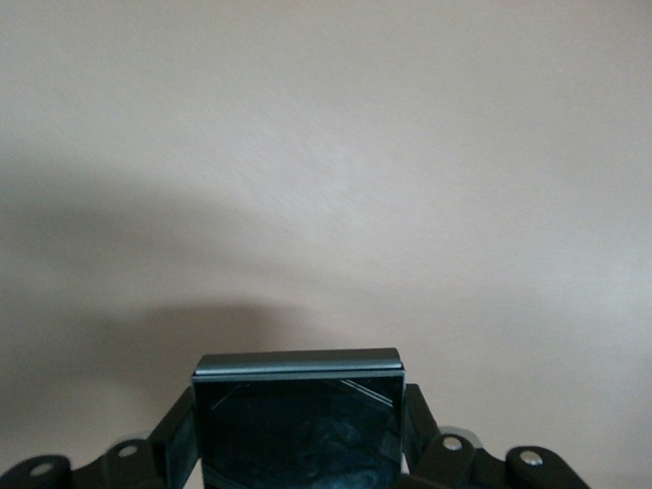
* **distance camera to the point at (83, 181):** 19.1 cm
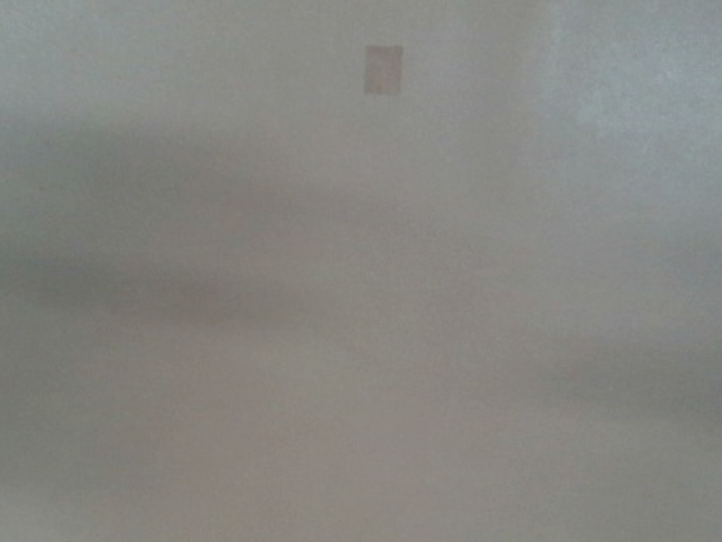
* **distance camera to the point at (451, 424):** 49.4 cm
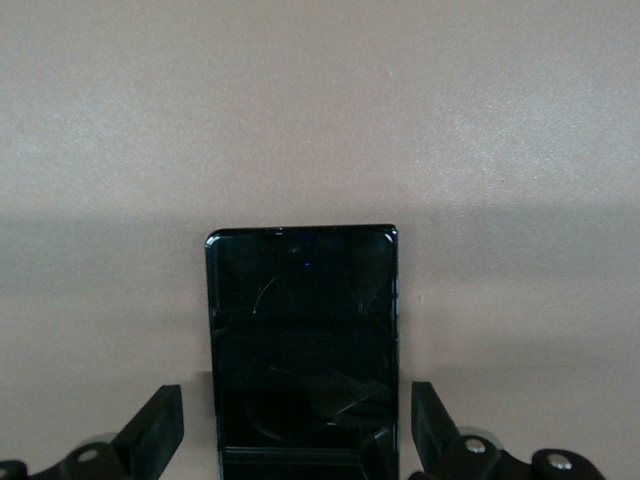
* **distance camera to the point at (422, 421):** 13.1 cm
